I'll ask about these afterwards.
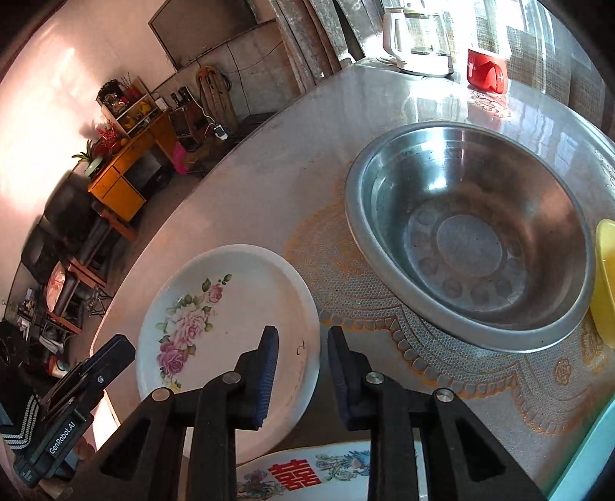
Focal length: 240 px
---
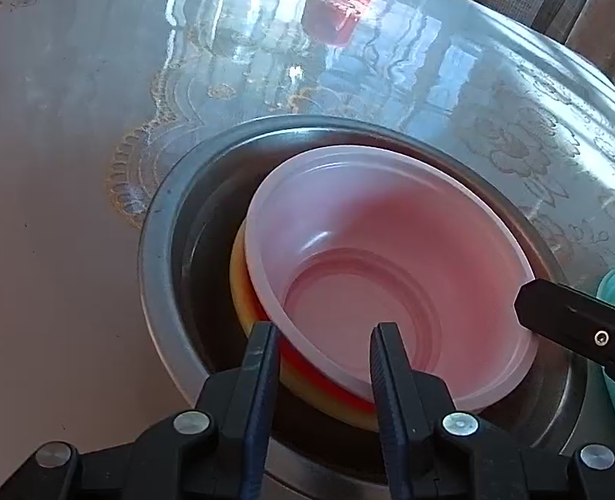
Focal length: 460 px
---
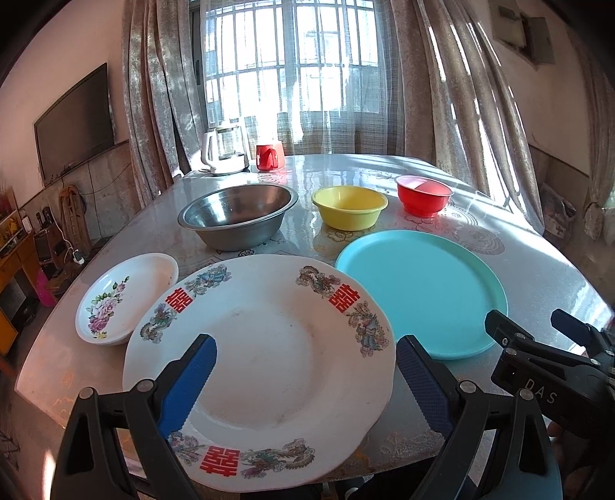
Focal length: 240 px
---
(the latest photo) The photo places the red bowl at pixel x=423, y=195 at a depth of 13.6 inches.
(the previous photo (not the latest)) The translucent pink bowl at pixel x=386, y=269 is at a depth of 8.1 inches.
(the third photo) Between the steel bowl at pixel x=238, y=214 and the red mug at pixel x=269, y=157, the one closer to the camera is the steel bowl.
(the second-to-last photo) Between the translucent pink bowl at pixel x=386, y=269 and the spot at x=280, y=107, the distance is 6.1 inches.
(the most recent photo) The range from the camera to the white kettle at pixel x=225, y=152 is 27.2 inches.
